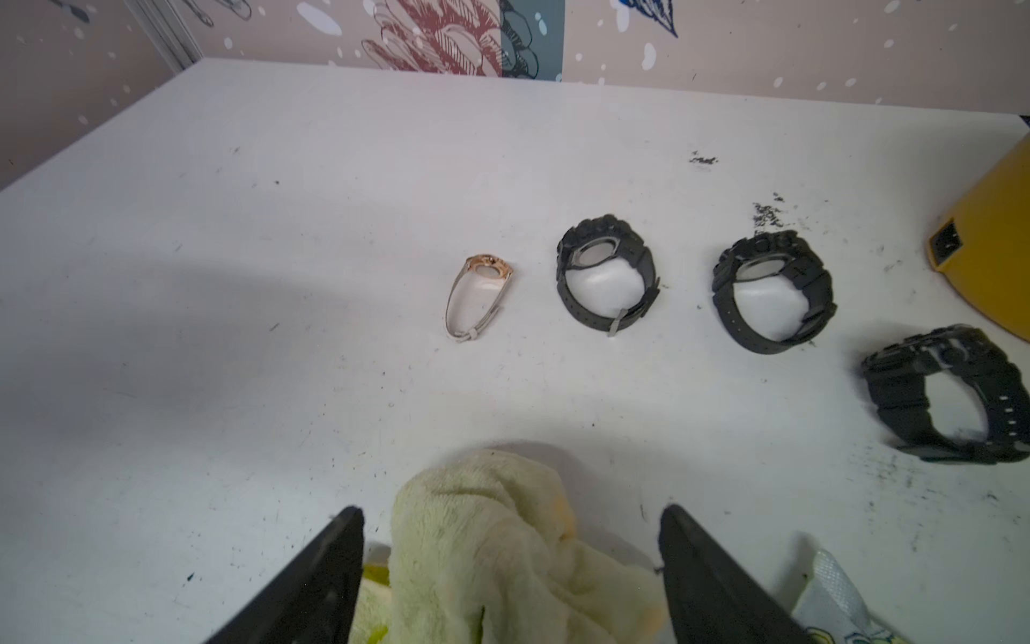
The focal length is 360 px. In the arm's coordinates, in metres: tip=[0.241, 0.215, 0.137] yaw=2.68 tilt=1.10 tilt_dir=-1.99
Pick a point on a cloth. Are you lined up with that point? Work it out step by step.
Cloth: pixel (495, 575)
Spot straight below the gripper: (525, 548)
Offset right in the picture ≈ -0.010 m
Offset up in the picture ≈ -0.008 m
Picture right, in the arm's axes = (cos(yaw), sin(yaw)) = (cos(2.68), sin(2.68)) = (-0.895, 0.445)
Picture up, in the arm's axes = (-sin(yaw), cos(yaw)) = (-0.445, -0.895)
Move = offset right · picture right + offset up · picture up = -0.010 · (-0.895, 0.445) + (-0.008) · (-0.445, -0.895) = (0.013, 0.003) m
Goal = tip + move = (0.241, 0.215) + (0.013, 0.003) = (0.254, 0.218) m
Length of the move = √(0.013² + 0.003²) = 0.013 m
Lined up (within 0.02 m)? 0.013 < 0.02, so yes
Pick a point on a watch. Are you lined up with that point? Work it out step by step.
Watch: pixel (774, 253)
Spot straight below the gripper: (525, 548)
Offset right in the picture ≈ 0.173 m
Offset up in the picture ≈ 0.170 m
Picture right, in the arm's axes = (cos(yaw), sin(yaw)) = (cos(2.68), sin(2.68)) = (-0.895, 0.445)
Picture up, in the arm's axes = (-sin(yaw), cos(yaw)) = (-0.445, -0.895)
Move = offset right · picture right + offset up · picture up = 0.173 · (-0.895, 0.445) + 0.170 · (-0.445, -0.895) = (-0.230, -0.075) m
Goal = tip + move = (0.241, 0.215) + (-0.230, -0.075) = (0.011, 0.140) m
Length of the move = √((-0.230)² + (-0.075)²) = 0.242 m
Lined up (within 0.02 m)? 0.242 ≥ 0.02, so no
